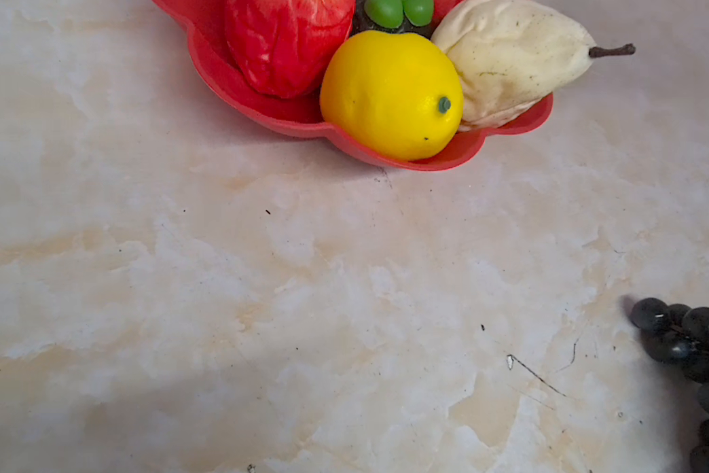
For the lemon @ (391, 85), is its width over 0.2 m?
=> no
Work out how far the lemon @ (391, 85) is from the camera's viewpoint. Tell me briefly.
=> In this image, the depth of the lemon @ (391, 85) is roughly 0.212 m.
